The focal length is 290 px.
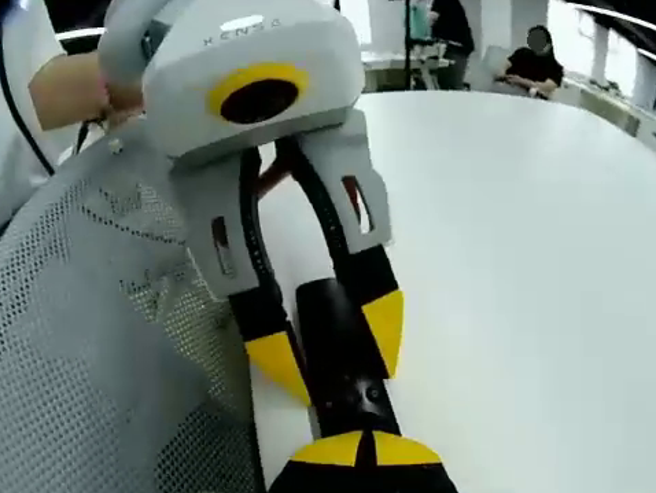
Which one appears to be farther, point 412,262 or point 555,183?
point 555,183

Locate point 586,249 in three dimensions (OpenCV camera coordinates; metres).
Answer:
(0.236, -0.009, 0.190)

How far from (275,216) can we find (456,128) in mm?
345

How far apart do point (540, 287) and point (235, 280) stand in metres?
0.201

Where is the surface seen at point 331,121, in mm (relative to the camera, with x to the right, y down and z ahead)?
(0, -54, 116)

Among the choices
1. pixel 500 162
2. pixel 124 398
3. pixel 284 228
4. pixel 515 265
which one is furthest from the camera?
pixel 500 162

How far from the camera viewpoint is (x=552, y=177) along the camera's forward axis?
287mm

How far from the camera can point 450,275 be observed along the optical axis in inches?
7.62

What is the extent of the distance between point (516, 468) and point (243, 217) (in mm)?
180

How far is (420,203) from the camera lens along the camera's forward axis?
0.266 m

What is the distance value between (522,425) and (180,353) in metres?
0.221

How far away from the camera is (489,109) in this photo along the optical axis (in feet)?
1.760

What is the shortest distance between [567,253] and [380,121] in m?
0.382

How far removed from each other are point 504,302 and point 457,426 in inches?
3.66

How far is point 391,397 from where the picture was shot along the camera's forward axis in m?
0.136

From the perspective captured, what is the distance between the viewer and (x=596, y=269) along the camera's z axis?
17.0 cm

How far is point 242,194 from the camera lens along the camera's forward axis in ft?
0.403

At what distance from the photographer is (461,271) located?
195mm

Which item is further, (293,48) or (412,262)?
(412,262)

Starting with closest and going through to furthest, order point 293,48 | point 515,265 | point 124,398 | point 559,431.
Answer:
point 293,48, point 559,431, point 124,398, point 515,265

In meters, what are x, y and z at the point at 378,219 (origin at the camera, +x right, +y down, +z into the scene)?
(0.022, -0.013, 0.129)

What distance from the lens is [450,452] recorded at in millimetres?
106

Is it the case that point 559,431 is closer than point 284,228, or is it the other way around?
point 559,431
